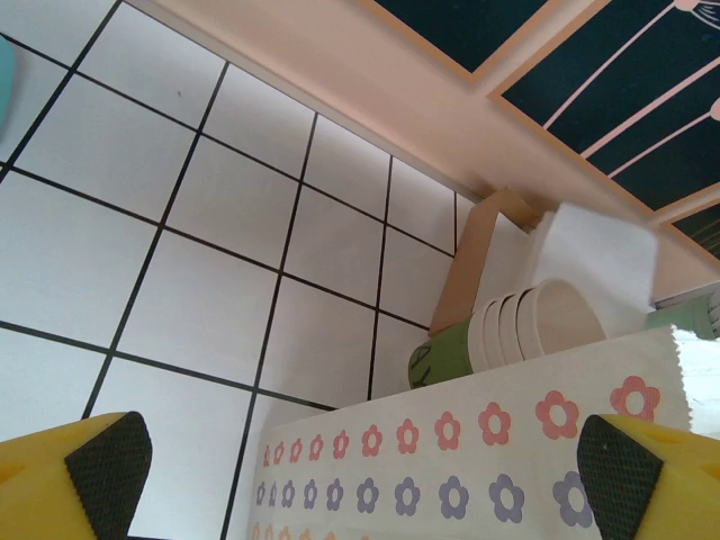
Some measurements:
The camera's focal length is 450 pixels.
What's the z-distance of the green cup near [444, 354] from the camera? about 35.3 cm
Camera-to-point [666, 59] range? about 42.6 cm
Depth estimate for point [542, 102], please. about 48.3 cm
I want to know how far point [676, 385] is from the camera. about 10.7 cm
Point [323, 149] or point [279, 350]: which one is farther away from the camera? point [323, 149]
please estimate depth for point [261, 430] about 31.8 cm
